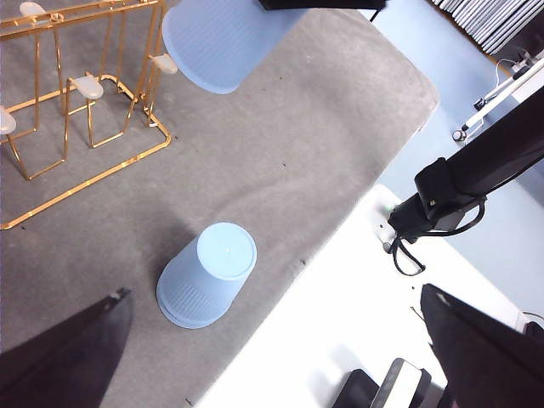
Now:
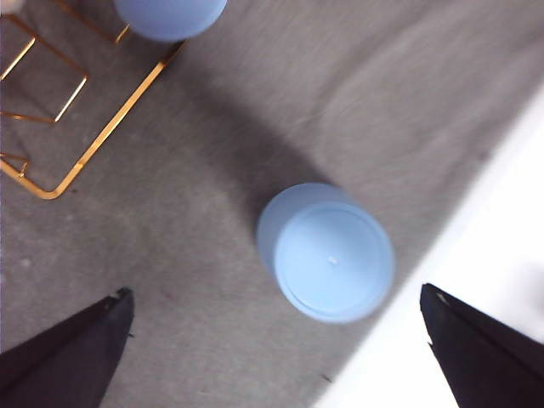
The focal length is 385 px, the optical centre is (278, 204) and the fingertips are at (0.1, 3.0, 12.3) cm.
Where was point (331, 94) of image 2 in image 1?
[221, 209]
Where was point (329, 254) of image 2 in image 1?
[227, 248]
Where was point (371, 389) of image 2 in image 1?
out of view
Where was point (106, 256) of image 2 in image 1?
[31, 279]
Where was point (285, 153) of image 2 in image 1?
[187, 235]
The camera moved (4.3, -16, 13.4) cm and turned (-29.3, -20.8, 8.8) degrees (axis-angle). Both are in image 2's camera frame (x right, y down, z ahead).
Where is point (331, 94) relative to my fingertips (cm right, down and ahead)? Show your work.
In image 1: (221, 209)
Lens distortion: small
Without the rotation = (221, 209) rotated by (29.3, 20.8, -8.8) degrees = (352, -10)
Parallax in y = -10 - 94 = -104 px
Pixels from centre = -10 - 204 = -214 px
Depth = (focal length * move down - pixels from centre * move ahead) / parallax = (385 * (-16) - (-214) * 13.4) / (-104) = (-6160 - (-2867.6)) / (-104) = -3292.4 / (-104) = 31.7 cm
Right of the camera = (x - centre x) * depth / focal length = (331 - 278) * 31.7 / 385 = 4.4 cm
Down from the camera = (y - centre y) * depth / focal length = (94 - 204) * 31.7 / 385 = -9.1 cm
From the fingertips = (right, down, depth) - fingertips = (4.4, -9.1, 31.7) - (0.1, 3.0, 12.3) = (4.3, -12.1, 19.4) cm
If I closed now, would that point be between the fingertips? no
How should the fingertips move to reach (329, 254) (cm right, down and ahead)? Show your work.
In image 1: (227, 248)
Lens distortion: small
Without the rotation = (227, 248) rotated by (29.3, 20.8, -8.8) degrees = (364, 36)
Parallax in y = 36 - 254 = -218 px
Pixels from centre = 36 - 204 = -168 px
Depth = (focal length * move down - pixels from centre * move ahead) / parallax = (385 * (-16) - (-168) * 13.4) / (-218) = (-6160 - (-2251.2)) / (-218) = -3908.8 / (-218) = 17.9 cm
Right of the camera = (x - centre x) * depth / focal length = (329 - 278) * 17.9 / 385 = 2.4 cm
Down from the camera = (y - centre y) * depth / focal length = (254 - 204) * 17.9 / 385 = 2.3 cm
From the fingertips = (right, down, depth) - fingertips = (2.4, 2.3, 17.9) - (0.1, 3.0, 12.3) = (2.3, -0.7, 5.6) cm
If I closed now, would that point be between the fingertips? no
